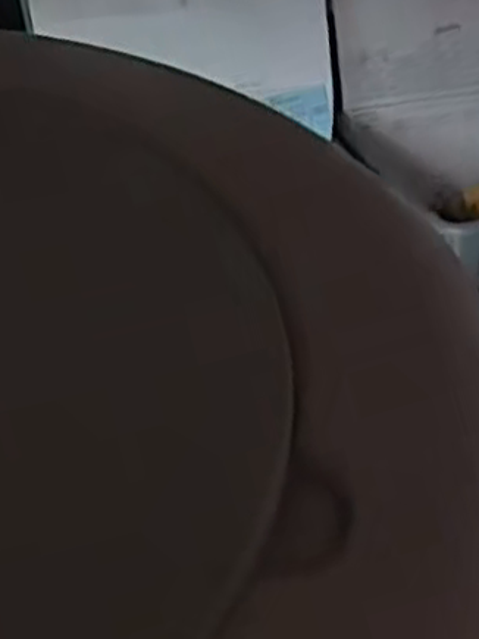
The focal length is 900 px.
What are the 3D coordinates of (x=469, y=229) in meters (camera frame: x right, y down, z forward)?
(0.105, -0.040, 0.403)

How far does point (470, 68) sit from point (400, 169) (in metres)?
0.072

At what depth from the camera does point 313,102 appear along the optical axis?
1.598ft

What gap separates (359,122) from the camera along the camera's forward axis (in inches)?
21.34

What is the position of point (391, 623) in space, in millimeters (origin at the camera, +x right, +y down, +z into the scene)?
(17, 33, 95)

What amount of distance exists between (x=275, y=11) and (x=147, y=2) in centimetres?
6.4

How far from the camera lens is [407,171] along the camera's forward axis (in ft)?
1.820

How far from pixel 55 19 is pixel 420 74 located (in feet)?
0.682

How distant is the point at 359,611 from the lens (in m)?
0.095

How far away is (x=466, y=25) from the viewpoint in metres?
0.534

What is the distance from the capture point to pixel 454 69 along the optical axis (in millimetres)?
540

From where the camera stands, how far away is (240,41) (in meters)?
0.480

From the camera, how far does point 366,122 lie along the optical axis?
543 mm

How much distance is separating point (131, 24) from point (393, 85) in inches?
6.25

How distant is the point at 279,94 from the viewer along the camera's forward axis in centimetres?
48.6

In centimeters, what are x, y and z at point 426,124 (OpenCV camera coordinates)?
(11.5, -11.7, 54.7)
